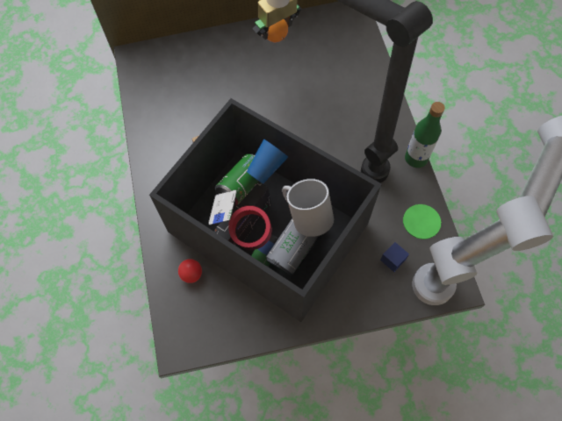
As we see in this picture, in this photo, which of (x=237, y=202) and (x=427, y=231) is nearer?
(x=237, y=202)

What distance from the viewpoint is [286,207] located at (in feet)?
4.79

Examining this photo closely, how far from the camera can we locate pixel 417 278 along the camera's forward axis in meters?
1.35

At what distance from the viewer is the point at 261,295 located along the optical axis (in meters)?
1.37

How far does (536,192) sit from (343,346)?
4.197 ft

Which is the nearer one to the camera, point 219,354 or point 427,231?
point 219,354

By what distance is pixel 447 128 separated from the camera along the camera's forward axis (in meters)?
2.61

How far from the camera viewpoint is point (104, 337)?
7.351 feet

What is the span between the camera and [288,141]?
131.7cm

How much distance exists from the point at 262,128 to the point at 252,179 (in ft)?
0.40

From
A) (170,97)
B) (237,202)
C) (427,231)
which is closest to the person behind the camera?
(237,202)

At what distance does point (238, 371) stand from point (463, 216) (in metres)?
1.12

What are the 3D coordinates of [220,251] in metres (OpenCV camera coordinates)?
(-0.131, 0.089, 1.258)

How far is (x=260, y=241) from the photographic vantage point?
1278mm

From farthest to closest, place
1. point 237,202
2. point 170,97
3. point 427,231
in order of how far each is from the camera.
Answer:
point 170,97
point 427,231
point 237,202

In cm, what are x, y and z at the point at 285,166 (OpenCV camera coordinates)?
(1.2, -11.0, 143.4)

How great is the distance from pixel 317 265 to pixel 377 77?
577 mm

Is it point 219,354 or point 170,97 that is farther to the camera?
point 170,97

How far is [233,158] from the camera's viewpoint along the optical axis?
4.986ft

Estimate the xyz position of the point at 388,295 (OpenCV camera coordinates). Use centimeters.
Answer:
(25.2, 19.9, 137.2)

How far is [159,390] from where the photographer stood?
215.9 centimetres

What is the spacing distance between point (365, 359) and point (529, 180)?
1.25 m

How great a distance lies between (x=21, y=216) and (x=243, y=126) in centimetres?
149.7
